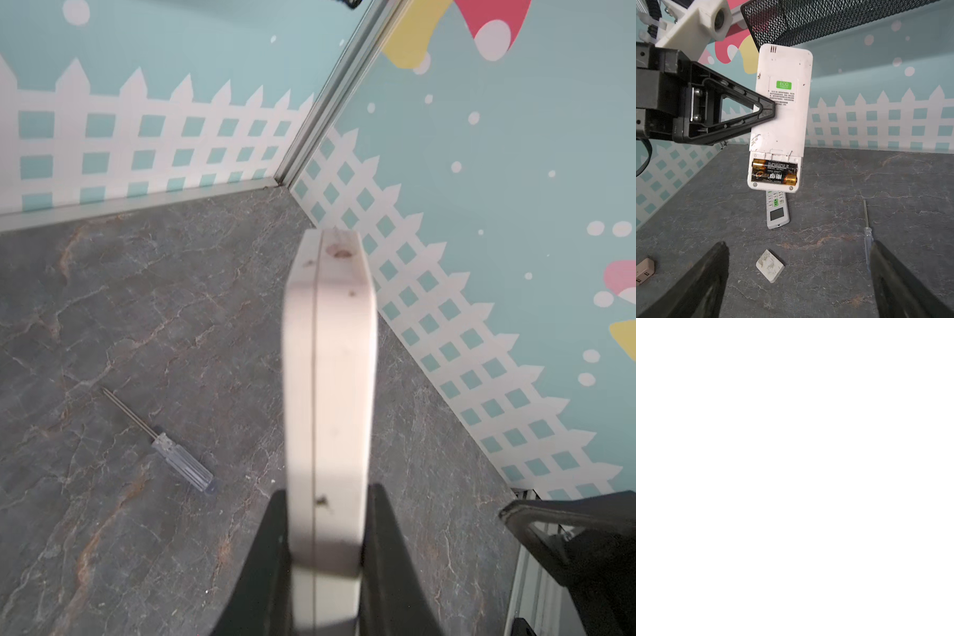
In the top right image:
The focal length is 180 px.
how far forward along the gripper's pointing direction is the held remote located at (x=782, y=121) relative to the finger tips 11cm
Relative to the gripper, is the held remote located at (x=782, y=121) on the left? yep
